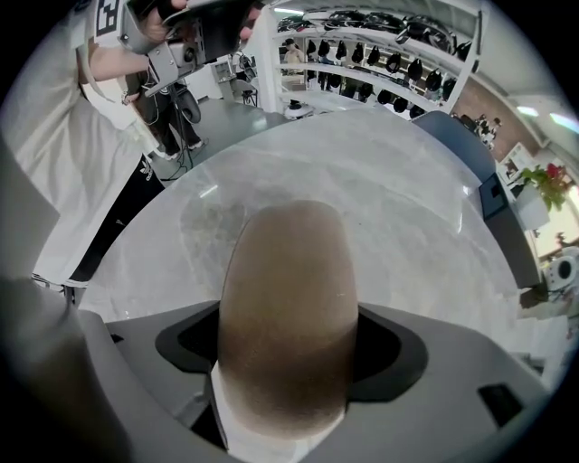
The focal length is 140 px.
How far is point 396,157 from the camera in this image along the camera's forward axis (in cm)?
20.0

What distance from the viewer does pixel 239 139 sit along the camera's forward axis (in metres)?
1.419

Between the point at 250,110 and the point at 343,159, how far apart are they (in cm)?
255.2

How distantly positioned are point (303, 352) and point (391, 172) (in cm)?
26.8

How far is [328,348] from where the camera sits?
0.201 feet

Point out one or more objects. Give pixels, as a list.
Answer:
- glasses case (284, 297)

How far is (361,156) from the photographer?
0.195m

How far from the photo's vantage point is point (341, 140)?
0.207 metres

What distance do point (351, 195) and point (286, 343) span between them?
0.172 m

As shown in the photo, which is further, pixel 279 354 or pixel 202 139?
pixel 202 139

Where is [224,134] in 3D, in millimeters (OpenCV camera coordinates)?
(-828, -1354, 1511)

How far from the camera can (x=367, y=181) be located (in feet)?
0.576

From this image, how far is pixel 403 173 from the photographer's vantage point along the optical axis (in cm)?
18.3

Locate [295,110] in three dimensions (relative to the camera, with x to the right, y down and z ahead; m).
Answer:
(0.122, -1.636, 1.438)

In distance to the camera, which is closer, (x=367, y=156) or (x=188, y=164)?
(x=367, y=156)

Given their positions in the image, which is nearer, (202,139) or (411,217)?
(411,217)

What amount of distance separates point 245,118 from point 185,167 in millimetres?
1148

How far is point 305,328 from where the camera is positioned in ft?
0.202
